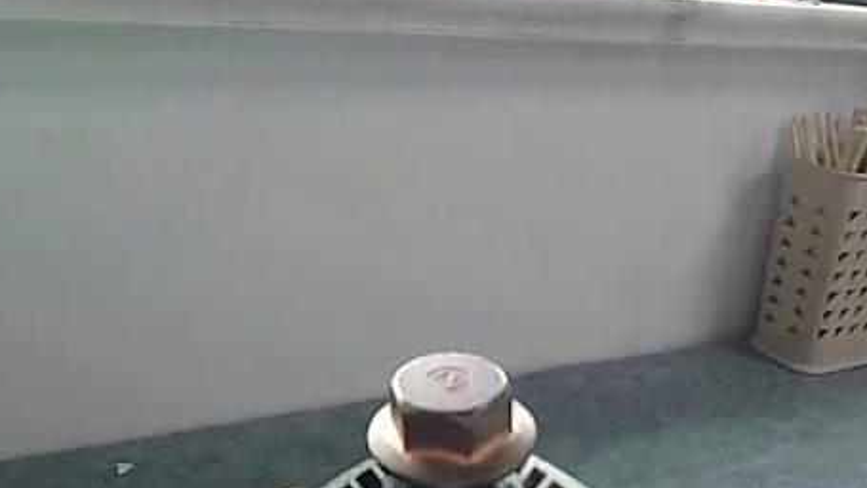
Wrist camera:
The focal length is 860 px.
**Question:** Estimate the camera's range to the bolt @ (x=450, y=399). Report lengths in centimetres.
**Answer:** Around 11.7 centimetres.

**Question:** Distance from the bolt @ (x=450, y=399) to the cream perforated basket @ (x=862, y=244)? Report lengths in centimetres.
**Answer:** About 61.6 centimetres, straight-line.

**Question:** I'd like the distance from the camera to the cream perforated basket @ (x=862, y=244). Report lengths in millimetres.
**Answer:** I'd estimate 647 millimetres.

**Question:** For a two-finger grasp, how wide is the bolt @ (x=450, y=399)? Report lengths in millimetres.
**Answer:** roughly 17 millimetres

